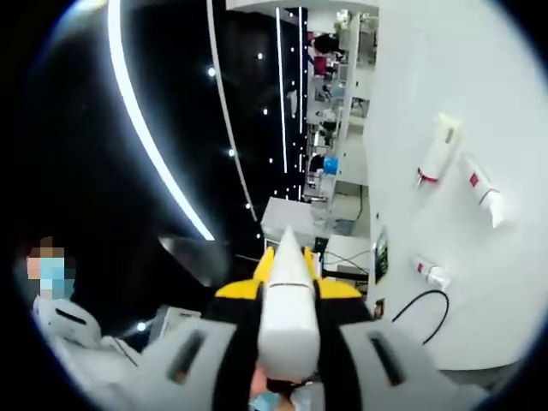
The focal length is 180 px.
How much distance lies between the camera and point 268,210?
5.204 m

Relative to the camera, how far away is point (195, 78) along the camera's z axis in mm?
1959

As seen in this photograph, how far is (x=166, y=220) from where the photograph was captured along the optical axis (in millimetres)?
2143

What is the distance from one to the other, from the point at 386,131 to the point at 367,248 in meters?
1.830

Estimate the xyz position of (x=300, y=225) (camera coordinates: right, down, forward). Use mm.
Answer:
(367, 670, 4780)

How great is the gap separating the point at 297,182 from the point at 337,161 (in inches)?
124.97

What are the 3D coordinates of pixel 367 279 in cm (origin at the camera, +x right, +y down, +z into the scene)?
(41.9, 40.8, 79.7)

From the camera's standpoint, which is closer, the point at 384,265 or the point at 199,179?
the point at 384,265

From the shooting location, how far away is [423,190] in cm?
30.3

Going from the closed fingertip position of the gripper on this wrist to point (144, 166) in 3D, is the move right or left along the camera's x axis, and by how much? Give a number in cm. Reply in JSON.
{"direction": "left", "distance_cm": 177.4}

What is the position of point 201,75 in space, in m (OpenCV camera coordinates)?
(-1.300, -1.914, 2.037)

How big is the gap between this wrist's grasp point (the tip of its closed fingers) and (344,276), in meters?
0.825

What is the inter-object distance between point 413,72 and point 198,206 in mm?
3167

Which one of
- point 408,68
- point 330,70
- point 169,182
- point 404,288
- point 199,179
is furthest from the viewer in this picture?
point 330,70

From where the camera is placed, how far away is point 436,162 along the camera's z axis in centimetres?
23.4

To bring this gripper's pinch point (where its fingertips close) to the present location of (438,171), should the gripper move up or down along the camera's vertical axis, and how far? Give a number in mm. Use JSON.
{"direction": "up", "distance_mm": 109}

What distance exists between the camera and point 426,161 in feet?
0.820

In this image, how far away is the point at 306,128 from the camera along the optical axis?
589.9cm

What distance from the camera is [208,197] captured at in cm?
302.9

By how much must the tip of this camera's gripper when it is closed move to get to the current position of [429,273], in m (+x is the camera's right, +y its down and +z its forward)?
(0.208, 0.057, 0.066)

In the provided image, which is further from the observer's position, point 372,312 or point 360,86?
point 360,86

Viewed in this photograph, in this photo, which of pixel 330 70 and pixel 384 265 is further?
pixel 330 70

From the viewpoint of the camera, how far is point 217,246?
0.618m

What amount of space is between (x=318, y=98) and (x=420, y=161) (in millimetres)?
5578

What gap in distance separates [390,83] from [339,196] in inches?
139.97

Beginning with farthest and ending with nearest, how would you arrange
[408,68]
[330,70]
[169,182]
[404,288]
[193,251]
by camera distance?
[330,70], [169,182], [193,251], [408,68], [404,288]

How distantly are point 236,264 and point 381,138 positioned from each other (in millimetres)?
818
